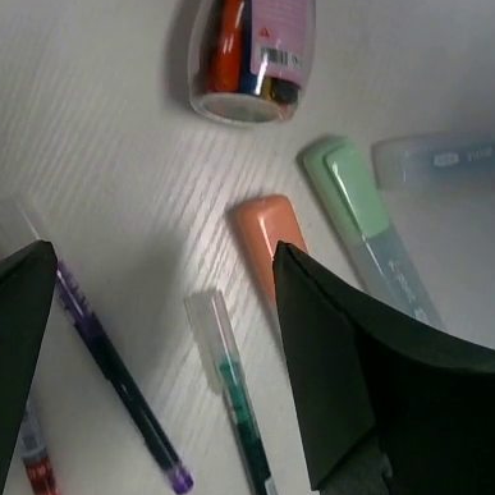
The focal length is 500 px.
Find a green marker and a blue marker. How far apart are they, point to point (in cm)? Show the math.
Green marker: pixel (339, 173), depth ≈ 21.6 cm
Blue marker: pixel (449, 156), depth ≈ 22.9 cm
Gap in the image plane ≈ 5.6 cm
Depth gap = 22.9 - 21.6 = 1.3 cm
Total distance = √(gap in the image plane² + depth gap²) = √(5.6² + 1.3²) = 5.7 cm
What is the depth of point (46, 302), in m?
0.144
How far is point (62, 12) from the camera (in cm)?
21.2
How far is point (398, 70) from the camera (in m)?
0.240
